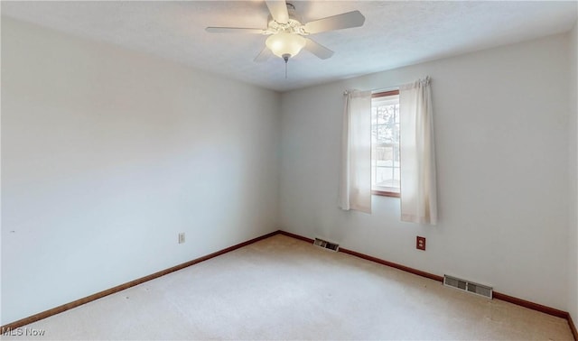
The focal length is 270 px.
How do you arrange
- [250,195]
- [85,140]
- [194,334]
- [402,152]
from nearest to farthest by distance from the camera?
[194,334]
[85,140]
[402,152]
[250,195]

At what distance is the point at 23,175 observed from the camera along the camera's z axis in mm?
1977

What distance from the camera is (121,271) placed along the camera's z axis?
98.6 inches

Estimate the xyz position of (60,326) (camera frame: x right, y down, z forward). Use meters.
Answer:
(-1.69, 1.15, 1.98)

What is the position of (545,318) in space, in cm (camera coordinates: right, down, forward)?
(200, 116, 208)

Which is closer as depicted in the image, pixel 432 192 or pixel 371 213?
pixel 432 192

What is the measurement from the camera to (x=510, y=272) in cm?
232

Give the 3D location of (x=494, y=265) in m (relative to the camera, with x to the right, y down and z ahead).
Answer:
(1.85, 0.86, 2.40)

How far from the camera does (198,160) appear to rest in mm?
3096

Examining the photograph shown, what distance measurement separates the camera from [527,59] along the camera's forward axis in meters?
2.20

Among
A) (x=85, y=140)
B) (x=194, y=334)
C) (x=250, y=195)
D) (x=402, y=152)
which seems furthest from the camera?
(x=250, y=195)

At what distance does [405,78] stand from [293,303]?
8.23 ft

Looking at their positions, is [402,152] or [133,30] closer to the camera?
[133,30]

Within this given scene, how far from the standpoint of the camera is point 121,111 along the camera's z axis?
2457 mm

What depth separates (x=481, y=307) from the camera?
2.23m

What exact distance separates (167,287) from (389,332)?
6.51 ft

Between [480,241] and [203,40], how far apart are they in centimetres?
305

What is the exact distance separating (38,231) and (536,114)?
4053mm

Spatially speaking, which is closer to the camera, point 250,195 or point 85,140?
point 85,140

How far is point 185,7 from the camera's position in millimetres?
1752

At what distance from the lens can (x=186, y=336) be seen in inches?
74.2

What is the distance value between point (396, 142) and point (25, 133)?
3321 millimetres

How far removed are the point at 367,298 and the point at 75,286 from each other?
2490mm
